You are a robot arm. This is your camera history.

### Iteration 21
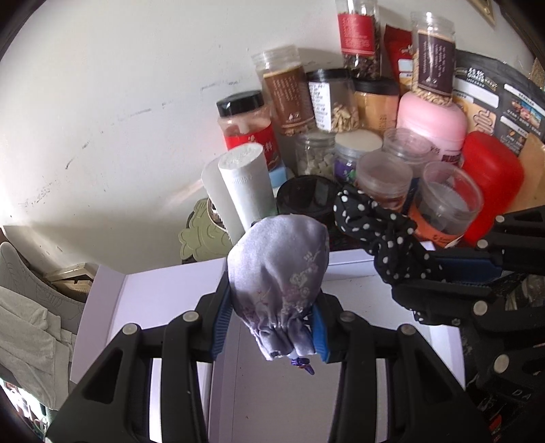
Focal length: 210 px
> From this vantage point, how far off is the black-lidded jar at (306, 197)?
Looking through the camera, the black-lidded jar at (306, 197) is about 26.2cm away.
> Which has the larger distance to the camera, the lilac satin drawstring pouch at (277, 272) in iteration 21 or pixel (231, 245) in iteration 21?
Between the lilac satin drawstring pouch at (277, 272) in iteration 21 and pixel (231, 245) in iteration 21, the object deeper in the scene is pixel (231, 245) in iteration 21.
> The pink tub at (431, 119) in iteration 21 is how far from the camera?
Seen from the camera, the pink tub at (431, 119) in iteration 21 lies at a depth of 20.0cm.

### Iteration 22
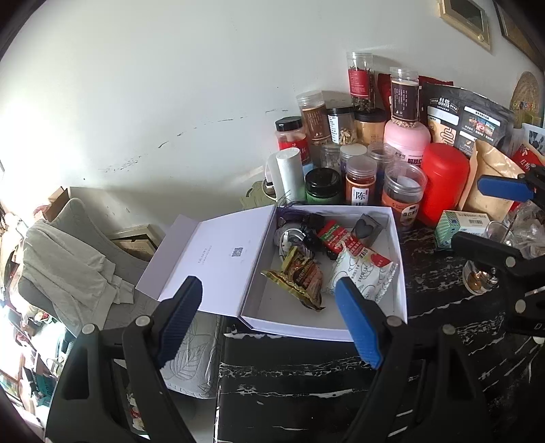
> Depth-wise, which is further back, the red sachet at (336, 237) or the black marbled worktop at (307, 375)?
Between the black marbled worktop at (307, 375) and the red sachet at (336, 237), the one that lies farther from the camera is the red sachet.
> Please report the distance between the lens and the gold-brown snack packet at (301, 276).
In camera coordinates, the gold-brown snack packet at (301, 276) has a depth of 33.4cm.
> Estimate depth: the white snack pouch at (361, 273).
In this image, the depth of the white snack pouch at (361, 273) is roughly 31.3cm.
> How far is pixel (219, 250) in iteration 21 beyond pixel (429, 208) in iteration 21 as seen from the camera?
Measured from the camera, pixel (219, 250) in iteration 21 sits behind pixel (429, 208) in iteration 21 by 15.1cm.
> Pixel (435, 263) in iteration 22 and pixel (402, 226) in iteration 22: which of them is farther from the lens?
Given pixel (435, 263) in iteration 22 and pixel (402, 226) in iteration 22, the farther one from the lens is pixel (402, 226) in iteration 22.
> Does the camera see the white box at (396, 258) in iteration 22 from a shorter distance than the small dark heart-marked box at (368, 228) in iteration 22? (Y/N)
Y
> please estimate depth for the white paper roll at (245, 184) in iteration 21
Seen from the camera, the white paper roll at (245, 184) in iteration 21 lies at a depth of 23.6cm.
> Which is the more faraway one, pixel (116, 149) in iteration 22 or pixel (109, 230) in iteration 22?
Of pixel (116, 149) in iteration 22 and pixel (109, 230) in iteration 22, the camera is farther from pixel (109, 230) in iteration 22.
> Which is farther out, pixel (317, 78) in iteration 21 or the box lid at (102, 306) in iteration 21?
Given pixel (317, 78) in iteration 21 and the box lid at (102, 306) in iteration 21, the farther one from the lens is the box lid at (102, 306) in iteration 21.
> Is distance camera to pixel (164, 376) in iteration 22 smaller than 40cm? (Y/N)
N
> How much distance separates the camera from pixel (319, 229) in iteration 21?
The distance from the camera to pixel (319, 229) in iteration 21 is 9.8cm.
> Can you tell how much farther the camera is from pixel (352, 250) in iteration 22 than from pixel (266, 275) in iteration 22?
The camera's distance to pixel (352, 250) in iteration 22 is greater than its distance to pixel (266, 275) in iteration 22 by 5.6cm.
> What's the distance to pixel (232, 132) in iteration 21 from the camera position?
Measured from the camera, pixel (232, 132) in iteration 21 is 28.4cm away.
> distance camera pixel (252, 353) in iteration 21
Pixel (252, 353) in iteration 21 appears at a camera distance of 22.1cm.
